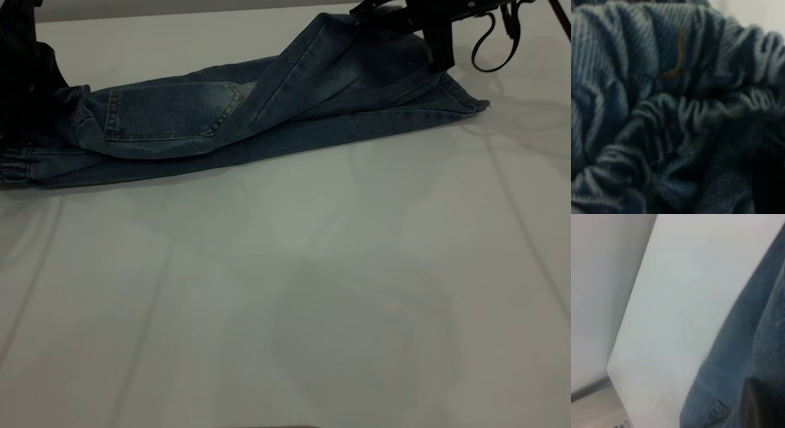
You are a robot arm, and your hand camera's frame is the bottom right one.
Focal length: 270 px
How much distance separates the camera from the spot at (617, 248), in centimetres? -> The spot at (617, 248) sits about 38.4 centimetres away.
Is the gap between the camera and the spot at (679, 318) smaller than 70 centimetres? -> yes
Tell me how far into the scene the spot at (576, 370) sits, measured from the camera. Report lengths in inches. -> About 28.4 inches.
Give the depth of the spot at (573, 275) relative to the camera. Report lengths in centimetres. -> 39.6 centimetres, roughly.
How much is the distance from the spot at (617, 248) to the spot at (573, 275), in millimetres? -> They're about 77 millimetres apart.
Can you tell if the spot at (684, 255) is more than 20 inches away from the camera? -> no
